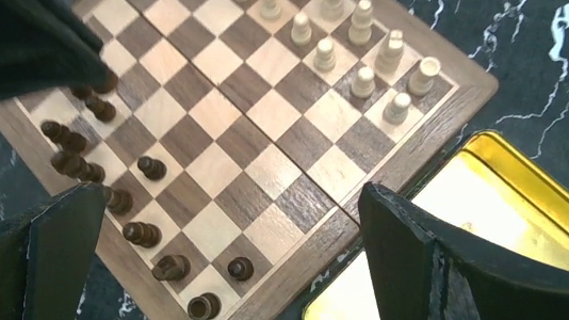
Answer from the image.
1. Would the dark pawn near <140, 233> remain out ahead of the end effector after it moves 30 mm forward?
yep
2. What's the forward offset of the board near <272, 145> from the fingertips along the tool axis? Give it in millimetres.
124 mm
3. How much does the wrist need to advance for the fingertips to be even with the gold tray near <535, 220>? Give it in millimetres.
74 mm
4. Side offset from my fingertips to the gold tray near <535, 220>? Give it in millimetres.
right by 202 mm
5. What's the left-right separation from the fingertips to the dark pawn near <140, 233>? Give it in millimetres.
left by 61 mm
